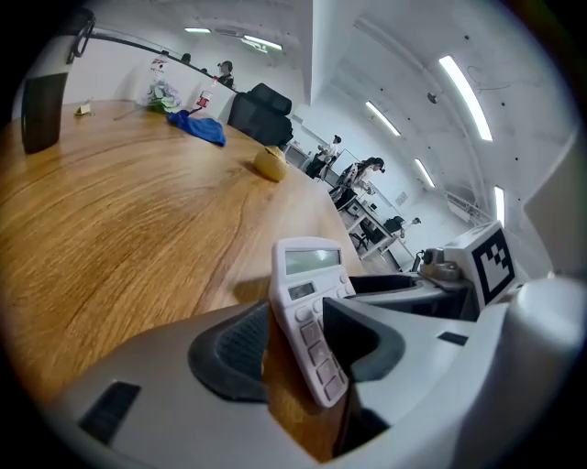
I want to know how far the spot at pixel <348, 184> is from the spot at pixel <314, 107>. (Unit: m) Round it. Around 3.27 m
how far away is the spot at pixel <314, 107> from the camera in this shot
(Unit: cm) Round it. Around 329 cm
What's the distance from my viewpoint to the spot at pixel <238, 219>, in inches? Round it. Around 7 in
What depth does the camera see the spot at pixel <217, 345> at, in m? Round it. Around 0.04 m
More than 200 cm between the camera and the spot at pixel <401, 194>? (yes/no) Yes
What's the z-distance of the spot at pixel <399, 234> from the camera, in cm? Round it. Around 348 cm
